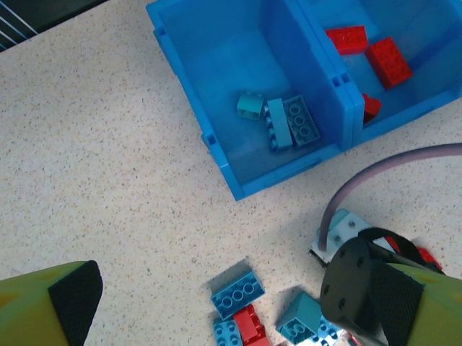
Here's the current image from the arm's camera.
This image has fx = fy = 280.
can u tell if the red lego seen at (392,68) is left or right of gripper Right
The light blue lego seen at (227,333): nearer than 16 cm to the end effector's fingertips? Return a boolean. False
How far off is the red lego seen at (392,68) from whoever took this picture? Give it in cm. 37.7 cm
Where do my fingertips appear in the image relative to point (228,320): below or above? Above
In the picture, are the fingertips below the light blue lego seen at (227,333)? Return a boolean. False
